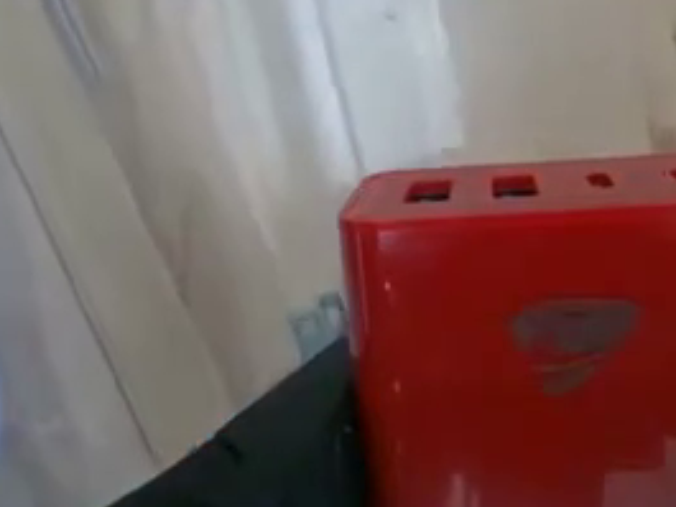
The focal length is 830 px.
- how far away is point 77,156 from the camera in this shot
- 0.184 m or so.
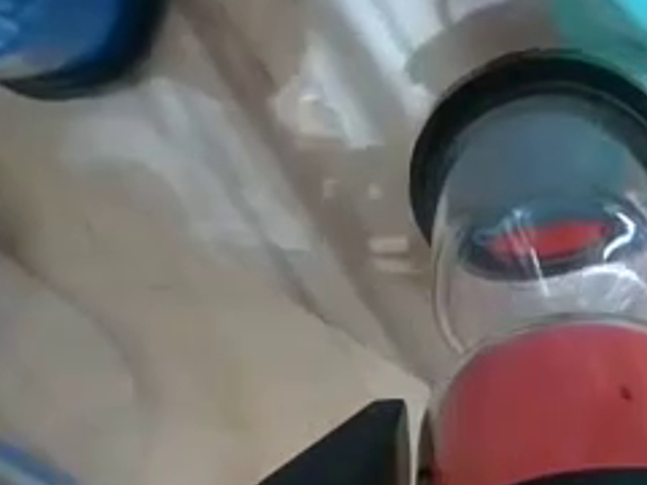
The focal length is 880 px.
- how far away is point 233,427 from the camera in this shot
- 0.204 m or so.
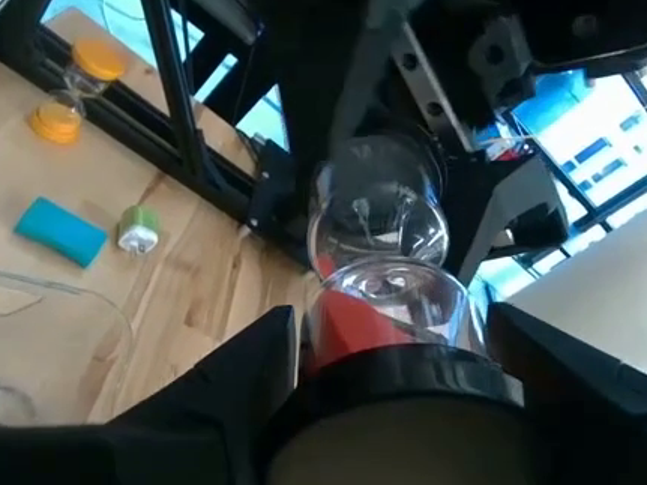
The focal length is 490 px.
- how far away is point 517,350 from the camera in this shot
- 0.086 m or so.
